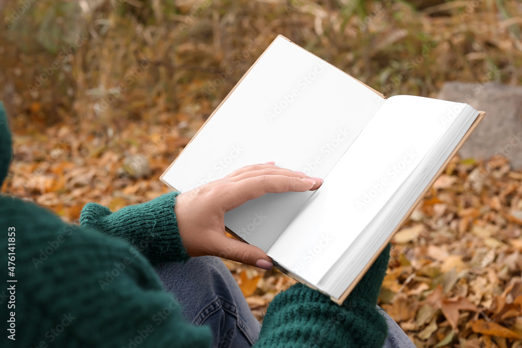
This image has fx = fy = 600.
[request] Can you estimate how wide the open book actually is?
[reply] 0.280 m
[request] How far away does the open book sit from the point where this was shot?
[reply] 0.683 m
